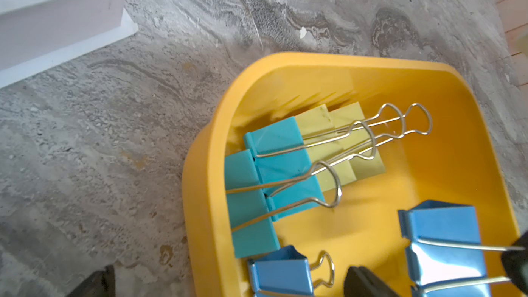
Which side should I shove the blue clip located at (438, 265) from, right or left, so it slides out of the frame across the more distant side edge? right
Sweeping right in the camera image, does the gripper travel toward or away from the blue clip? toward
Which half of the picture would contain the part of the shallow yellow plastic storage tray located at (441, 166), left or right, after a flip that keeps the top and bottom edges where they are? left
